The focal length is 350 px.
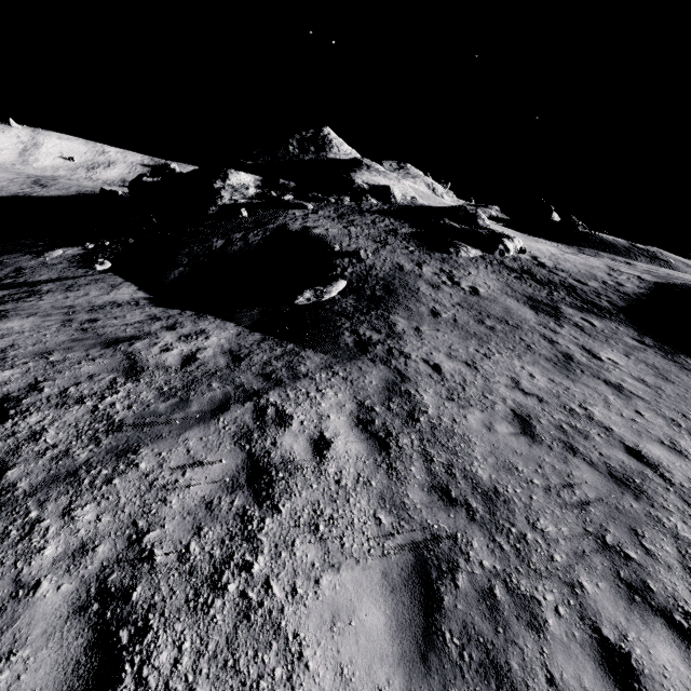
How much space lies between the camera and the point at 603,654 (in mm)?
3523

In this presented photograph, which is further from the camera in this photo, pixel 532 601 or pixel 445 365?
pixel 445 365

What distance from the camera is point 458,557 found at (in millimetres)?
4281

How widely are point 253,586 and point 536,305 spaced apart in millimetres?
14929

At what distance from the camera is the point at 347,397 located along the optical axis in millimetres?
6938

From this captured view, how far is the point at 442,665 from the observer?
10.9 feet

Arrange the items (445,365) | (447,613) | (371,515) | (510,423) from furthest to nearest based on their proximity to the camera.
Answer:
(445,365), (510,423), (371,515), (447,613)

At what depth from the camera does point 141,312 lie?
11117 mm

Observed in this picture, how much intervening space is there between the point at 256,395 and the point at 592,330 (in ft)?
41.1

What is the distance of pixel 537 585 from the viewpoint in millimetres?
4066

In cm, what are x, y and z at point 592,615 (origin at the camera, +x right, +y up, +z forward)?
(274, -300, 383)

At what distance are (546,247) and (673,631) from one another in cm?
2990

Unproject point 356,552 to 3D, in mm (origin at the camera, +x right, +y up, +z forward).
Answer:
(138, -2508, 4191)

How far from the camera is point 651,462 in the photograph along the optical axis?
623cm

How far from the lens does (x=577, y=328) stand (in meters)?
12.7

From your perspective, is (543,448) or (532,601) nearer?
(532,601)

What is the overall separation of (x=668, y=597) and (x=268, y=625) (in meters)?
4.64

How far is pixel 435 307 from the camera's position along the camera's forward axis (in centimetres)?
1283

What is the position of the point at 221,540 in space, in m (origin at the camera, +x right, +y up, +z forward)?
(-1.43, -2.25, 3.99)

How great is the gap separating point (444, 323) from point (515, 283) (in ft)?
26.8

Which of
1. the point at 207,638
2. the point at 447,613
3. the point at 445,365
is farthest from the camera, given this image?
the point at 445,365

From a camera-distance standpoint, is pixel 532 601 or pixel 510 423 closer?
pixel 532 601

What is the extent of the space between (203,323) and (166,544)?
7.73 m
